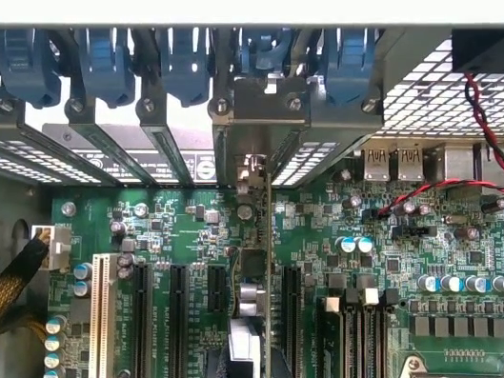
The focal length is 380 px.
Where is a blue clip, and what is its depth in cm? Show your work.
Pixel: (182, 57)
Edges: (161, 68), (207, 65)
Apparent span = √((207 − 161)² + (68 − 65)²) = 46 px
True span ≈ 1.1 cm
Depth = focal length × true span ÷ apparent span = 380 × 1.1 ÷ 46 = 9.1 cm
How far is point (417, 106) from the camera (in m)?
0.141
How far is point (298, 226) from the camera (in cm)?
21.1
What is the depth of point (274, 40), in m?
0.097
